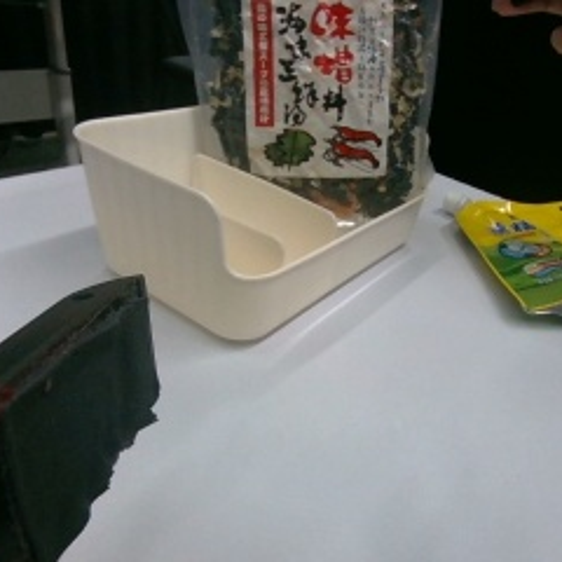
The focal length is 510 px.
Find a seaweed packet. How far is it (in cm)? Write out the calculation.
Location: (314, 66)
Edge pixels: (207, 113), (427, 113)
Apparent span = 427 - 207 = 220 px
Real span ≈ 15.5 cm
Distance = focal length * real span / apparent span = 510 * 15.5 / 220 = 35.9 cm
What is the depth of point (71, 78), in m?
1.640
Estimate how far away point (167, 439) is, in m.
0.229
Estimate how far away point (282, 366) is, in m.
0.282
